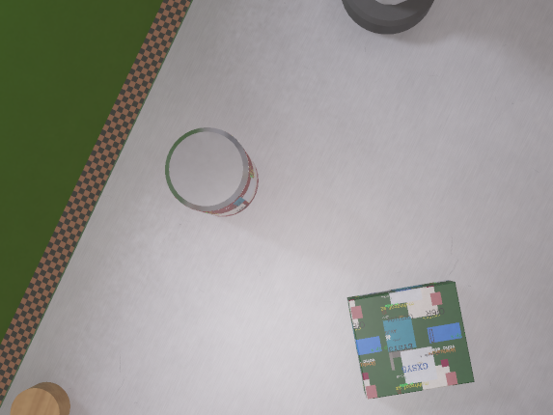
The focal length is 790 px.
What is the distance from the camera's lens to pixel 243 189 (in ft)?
2.019

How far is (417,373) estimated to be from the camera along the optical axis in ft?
2.232

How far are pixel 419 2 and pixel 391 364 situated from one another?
31.6 centimetres

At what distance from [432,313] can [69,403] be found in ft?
1.122

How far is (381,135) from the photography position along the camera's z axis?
2.394 ft

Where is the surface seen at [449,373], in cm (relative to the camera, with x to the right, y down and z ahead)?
(14.7, 14.2, 67.9)

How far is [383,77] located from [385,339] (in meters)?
0.238

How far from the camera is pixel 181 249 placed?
73.3cm

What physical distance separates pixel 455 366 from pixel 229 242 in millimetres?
227

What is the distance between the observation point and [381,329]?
683 mm

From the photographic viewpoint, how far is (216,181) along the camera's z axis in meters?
0.612

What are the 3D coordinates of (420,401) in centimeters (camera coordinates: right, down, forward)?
(12.9, 17.5, 71.7)

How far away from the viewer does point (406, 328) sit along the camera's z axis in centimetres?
68.2

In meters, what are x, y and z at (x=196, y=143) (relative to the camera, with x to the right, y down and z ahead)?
(-0.062, -0.050, 0.614)

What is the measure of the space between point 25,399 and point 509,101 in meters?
0.512

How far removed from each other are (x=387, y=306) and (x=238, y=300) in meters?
0.137

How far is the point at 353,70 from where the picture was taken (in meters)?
0.734

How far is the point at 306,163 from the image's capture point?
0.732m
